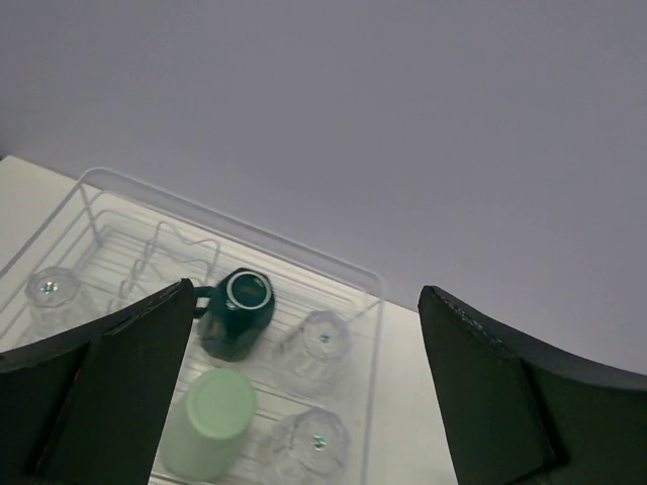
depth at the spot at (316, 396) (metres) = 0.527
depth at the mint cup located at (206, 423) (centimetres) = 32.0
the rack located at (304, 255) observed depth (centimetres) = 62.2
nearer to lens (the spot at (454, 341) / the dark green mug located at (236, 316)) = spot at (454, 341)
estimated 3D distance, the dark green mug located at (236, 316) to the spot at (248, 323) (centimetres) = 1.5
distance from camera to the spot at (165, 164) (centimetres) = 53.5
